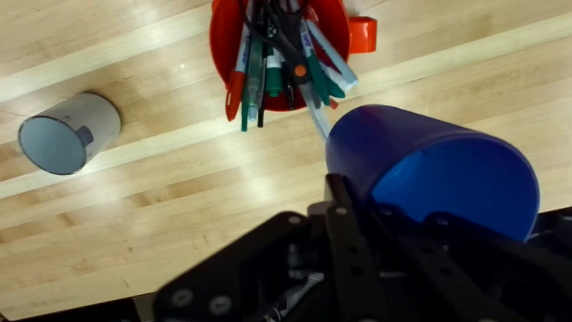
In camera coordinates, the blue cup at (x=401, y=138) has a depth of 15 cm.
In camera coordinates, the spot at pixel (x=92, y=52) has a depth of 40 cm.
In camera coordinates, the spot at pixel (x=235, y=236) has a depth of 54 cm.
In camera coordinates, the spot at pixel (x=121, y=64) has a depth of 41 cm.
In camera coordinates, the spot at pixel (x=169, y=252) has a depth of 57 cm.
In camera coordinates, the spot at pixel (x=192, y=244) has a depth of 55 cm.
